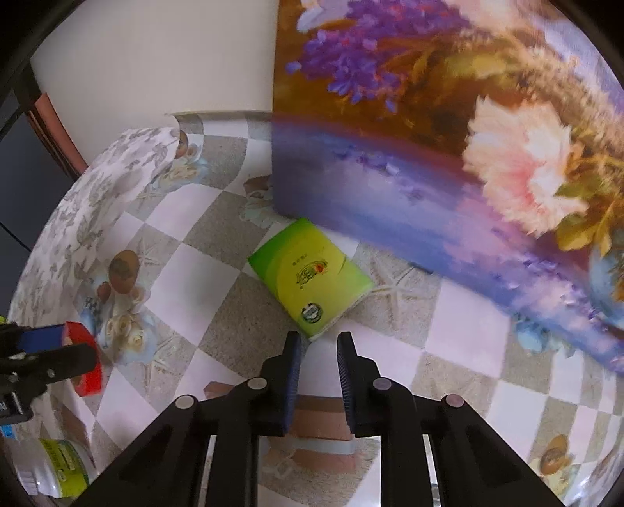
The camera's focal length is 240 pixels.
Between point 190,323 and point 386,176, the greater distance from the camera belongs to point 190,323.
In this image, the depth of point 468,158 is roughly 9.3 centimeters.
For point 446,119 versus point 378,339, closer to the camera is point 446,119.
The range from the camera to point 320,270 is 13.4 centimeters.
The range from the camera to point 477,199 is 10.5 centimeters.
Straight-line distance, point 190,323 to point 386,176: 15.8 centimeters.
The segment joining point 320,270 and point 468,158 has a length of 10.2 centimeters.
